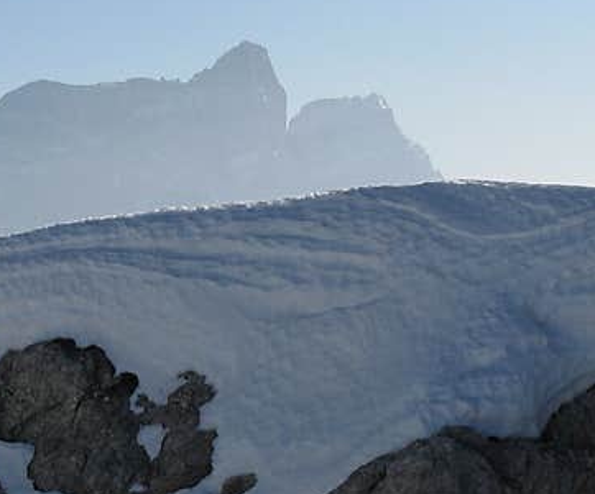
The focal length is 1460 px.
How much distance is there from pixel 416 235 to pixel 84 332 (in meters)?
8.11

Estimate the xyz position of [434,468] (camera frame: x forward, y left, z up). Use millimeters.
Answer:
(27239, -2539, -4111)

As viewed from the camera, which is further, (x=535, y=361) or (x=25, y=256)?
(x=25, y=256)

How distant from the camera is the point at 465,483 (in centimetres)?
2716

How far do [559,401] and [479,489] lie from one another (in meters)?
3.40

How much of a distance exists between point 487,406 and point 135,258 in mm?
10407

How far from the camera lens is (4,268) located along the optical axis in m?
36.1

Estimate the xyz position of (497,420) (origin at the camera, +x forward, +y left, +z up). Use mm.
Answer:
(28959, -3926, -3429)

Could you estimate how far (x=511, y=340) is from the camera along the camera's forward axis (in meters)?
30.4

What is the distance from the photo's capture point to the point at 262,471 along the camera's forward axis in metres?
30.3

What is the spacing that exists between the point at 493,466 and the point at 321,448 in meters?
3.66

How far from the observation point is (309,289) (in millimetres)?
33686

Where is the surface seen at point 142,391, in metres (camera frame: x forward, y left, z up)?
(33.04, 3.51, -3.27)

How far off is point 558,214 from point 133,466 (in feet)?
37.0

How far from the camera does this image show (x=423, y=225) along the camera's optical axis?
3428cm

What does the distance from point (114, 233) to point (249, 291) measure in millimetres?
4570

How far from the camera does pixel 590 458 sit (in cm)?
2842

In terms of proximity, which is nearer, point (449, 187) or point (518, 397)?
point (518, 397)

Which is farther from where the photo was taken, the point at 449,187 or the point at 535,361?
the point at 449,187

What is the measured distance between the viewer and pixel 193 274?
114ft

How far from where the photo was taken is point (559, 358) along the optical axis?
30.1 meters
